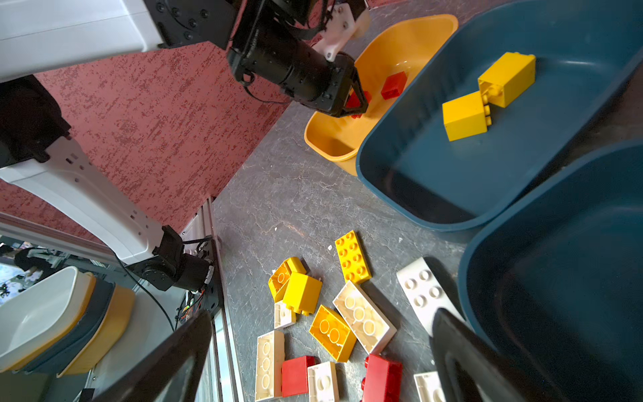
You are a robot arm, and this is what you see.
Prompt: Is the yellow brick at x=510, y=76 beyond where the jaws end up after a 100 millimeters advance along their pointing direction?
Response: yes

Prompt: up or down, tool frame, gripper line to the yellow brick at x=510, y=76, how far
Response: 85 millimeters up

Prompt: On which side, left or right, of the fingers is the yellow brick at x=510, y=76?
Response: right

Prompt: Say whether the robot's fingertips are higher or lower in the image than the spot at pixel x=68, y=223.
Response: lower

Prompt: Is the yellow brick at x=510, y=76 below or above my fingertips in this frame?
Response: above

